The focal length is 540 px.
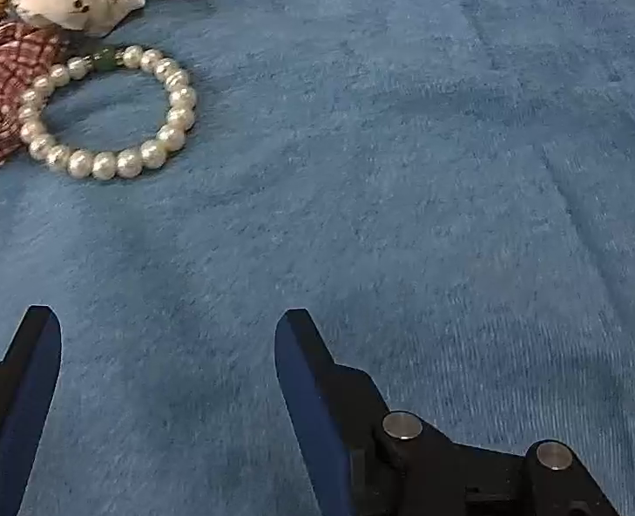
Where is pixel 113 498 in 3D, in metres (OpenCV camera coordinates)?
(-0.053, 0.070, 0.134)

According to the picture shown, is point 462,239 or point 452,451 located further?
point 462,239

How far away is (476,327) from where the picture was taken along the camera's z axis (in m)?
0.15

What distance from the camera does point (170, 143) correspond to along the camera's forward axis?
0.594 ft

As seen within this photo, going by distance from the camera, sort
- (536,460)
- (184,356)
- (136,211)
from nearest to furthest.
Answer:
(536,460), (184,356), (136,211)

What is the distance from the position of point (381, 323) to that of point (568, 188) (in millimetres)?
80

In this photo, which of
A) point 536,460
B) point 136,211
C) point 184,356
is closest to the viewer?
point 536,460

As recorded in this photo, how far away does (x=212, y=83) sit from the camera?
19.4 cm

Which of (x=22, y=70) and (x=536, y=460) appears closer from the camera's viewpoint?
(x=536, y=460)

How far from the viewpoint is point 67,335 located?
155 mm

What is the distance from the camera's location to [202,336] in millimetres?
155

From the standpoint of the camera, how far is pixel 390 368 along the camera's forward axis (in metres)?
0.15

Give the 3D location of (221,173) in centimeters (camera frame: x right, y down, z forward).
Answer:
(-3.3, -2.9, 17.9)

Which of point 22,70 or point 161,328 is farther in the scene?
point 22,70

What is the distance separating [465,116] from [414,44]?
3.8cm

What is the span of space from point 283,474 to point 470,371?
2.29 inches

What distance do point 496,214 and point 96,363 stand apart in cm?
13.2

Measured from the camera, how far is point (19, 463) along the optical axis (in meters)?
0.07

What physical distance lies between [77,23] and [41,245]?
0.09 meters

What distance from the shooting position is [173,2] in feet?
0.69

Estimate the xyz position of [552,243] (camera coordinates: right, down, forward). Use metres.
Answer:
(0.076, -0.002, 0.160)

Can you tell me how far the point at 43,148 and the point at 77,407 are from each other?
9.6 cm

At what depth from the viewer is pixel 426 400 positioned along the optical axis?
145mm
